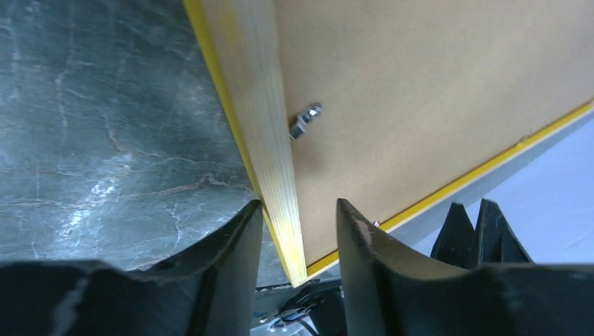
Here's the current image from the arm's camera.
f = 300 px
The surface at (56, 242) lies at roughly 11.2 centimetres from the camera.
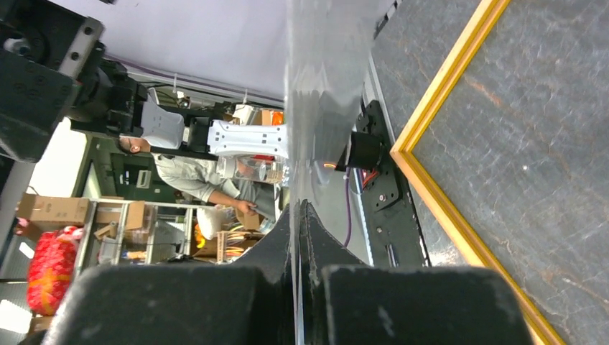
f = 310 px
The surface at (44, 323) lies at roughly 291.7 centimetres from the camera.
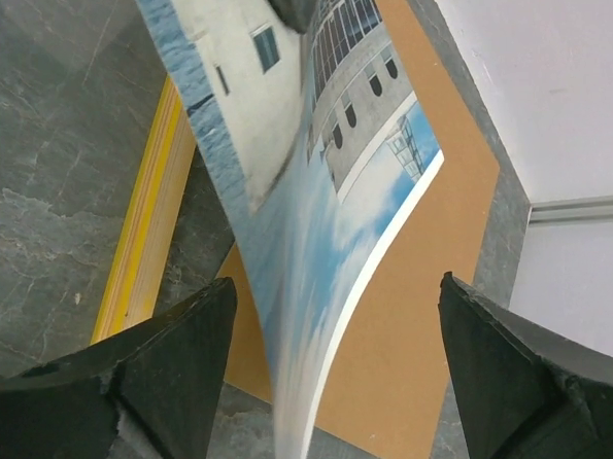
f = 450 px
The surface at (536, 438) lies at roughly 7.2 centimetres from the camera.
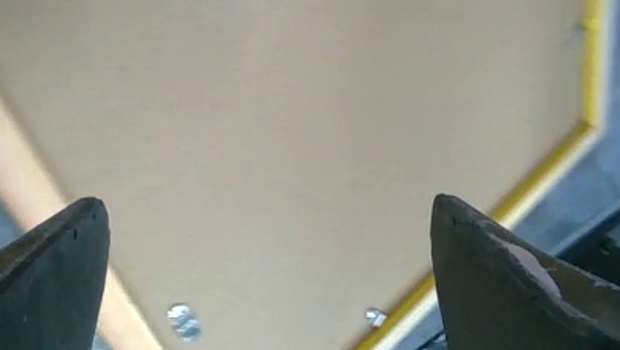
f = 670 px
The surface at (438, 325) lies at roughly 46.3 centimetres from the camera.
